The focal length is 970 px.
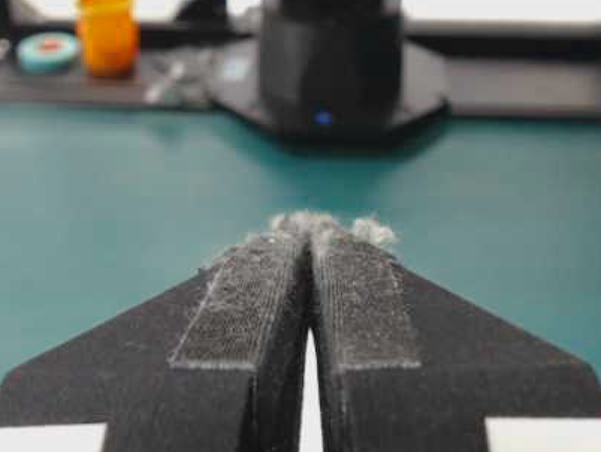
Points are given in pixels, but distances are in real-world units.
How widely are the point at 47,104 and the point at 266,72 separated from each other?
0.669 feet

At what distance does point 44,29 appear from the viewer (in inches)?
40.71

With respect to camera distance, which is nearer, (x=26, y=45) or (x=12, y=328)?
(x=12, y=328)

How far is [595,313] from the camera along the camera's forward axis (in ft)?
2.038

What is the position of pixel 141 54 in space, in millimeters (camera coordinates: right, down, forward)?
(-163, -176, 999)

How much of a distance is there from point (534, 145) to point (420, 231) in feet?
0.603

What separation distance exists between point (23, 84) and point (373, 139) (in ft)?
1.130

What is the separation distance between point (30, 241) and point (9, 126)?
19.9 cm

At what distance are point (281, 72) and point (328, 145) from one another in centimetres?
7.8

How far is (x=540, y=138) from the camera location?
33.12 inches

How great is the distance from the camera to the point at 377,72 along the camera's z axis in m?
0.839

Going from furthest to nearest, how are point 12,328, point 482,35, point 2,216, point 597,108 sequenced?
1. point 482,35
2. point 597,108
3. point 2,216
4. point 12,328

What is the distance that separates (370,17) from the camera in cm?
80.5

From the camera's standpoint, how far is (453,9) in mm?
1127

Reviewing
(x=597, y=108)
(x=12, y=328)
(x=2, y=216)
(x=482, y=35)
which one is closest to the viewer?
(x=12, y=328)

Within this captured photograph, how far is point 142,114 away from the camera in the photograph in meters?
0.873

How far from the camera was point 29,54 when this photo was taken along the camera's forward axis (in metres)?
0.962

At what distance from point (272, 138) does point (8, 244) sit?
0.822ft

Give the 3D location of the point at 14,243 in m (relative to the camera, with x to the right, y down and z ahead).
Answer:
(-0.200, 0.012, 0.685)

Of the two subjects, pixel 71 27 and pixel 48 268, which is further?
pixel 71 27

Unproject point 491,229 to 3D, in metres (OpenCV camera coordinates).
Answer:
(0.139, 0.003, 0.708)

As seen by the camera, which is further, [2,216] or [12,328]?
[2,216]

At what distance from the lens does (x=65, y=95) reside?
90.5 centimetres
